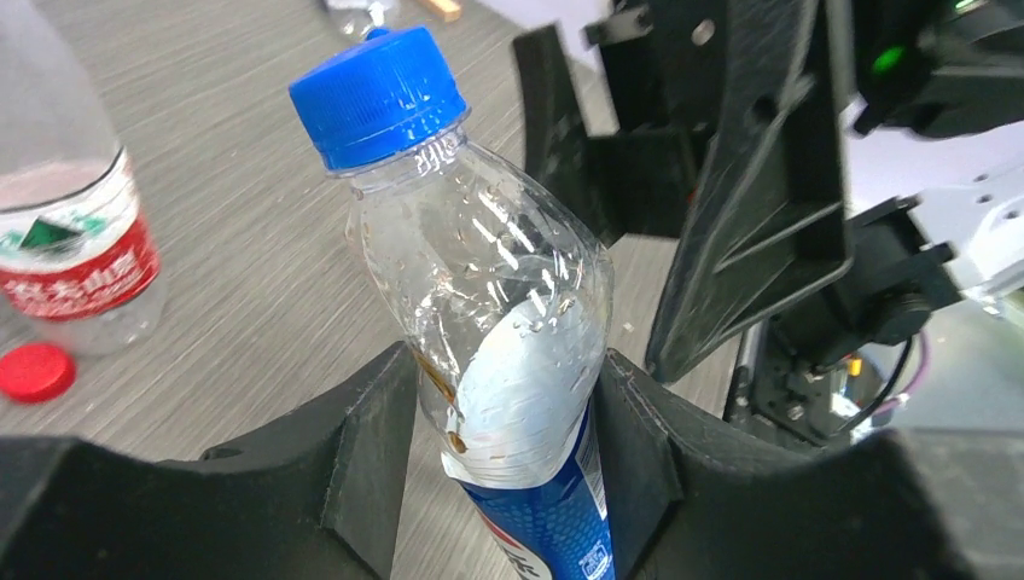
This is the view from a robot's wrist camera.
Moving the blue cap @ column 378, row 99 only sideways to close the gap with the red cap @ column 36, row 365, does it go left or right? Answer in JSON.
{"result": "left"}
If the image were wrongly displayed as its mirror image, which way would one look from the bottle @ column 488, row 265 to find the red cap @ column 36, row 365, right or left? Answer in JSON.
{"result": "right"}
If the screen darkens row by row starting at the bottom, which of the blue cap @ column 378, row 99 or the bottle @ column 488, row 265 goes dark first? Answer in JSON.
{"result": "the bottle"}
Is the sign of range_to(the red cap @ column 36, row 365) minus range_to(the blue cap @ column 378, row 99) positive or negative? Answer in JSON.
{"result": "positive"}
In image coordinates where y increases downward, which object has the bigger y value: the blue cap @ column 378, row 99 or the bottle @ column 488, row 265? Answer in JSON.
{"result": "the bottle"}
Consider two claims. First: the red cap @ column 36, row 365 is farther from the lens than the blue cap @ column 378, row 99. Second: the blue cap @ column 378, row 99 is farther from the lens than the red cap @ column 36, row 365. Which one is wrong, the first claim or the second claim? Answer in JSON.
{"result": "the second claim"}
